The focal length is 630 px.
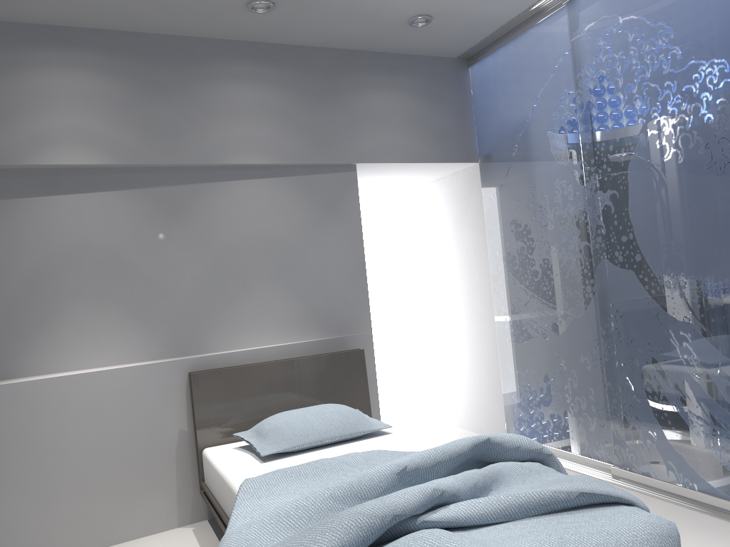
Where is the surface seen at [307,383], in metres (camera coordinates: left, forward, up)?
(0.33, 3.67, -0.64)

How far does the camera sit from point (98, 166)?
137 inches

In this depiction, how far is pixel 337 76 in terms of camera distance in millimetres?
4073

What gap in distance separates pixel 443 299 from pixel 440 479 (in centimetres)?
319

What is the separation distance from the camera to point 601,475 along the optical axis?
141 inches

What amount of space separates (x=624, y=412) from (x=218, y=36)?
313 centimetres

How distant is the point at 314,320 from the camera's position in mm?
3949

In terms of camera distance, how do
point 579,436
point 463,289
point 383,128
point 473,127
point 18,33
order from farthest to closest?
point 463,289, point 473,127, point 383,128, point 579,436, point 18,33

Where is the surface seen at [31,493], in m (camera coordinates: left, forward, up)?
(1.62, 3.08, -1.08)

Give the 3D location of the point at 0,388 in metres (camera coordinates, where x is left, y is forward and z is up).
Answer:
(1.76, 3.04, -0.55)

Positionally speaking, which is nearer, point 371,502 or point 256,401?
point 371,502

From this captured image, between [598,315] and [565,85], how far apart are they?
133 cm

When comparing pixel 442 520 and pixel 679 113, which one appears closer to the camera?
pixel 442 520

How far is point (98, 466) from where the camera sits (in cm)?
324

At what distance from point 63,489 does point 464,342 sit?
2912mm

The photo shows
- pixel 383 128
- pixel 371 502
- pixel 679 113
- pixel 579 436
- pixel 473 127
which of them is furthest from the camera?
pixel 473 127

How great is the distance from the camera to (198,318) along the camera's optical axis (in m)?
3.67

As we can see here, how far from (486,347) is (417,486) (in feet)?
9.21

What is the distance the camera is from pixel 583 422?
3722 mm

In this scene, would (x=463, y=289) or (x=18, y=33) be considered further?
(x=463, y=289)

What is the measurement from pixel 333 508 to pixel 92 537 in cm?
184

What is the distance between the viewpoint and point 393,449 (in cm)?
296

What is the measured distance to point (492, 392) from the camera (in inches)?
181
